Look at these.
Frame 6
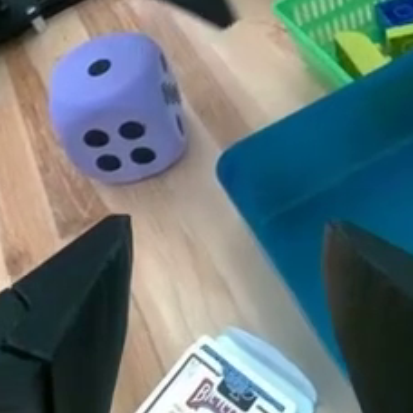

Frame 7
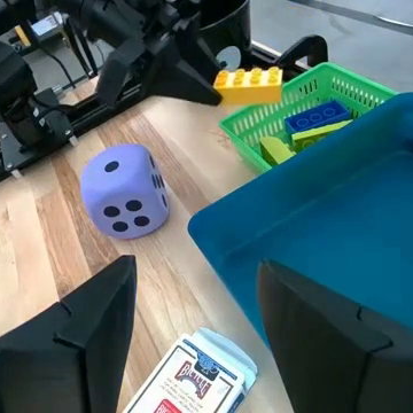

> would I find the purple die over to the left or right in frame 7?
left
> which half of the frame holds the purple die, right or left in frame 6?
left
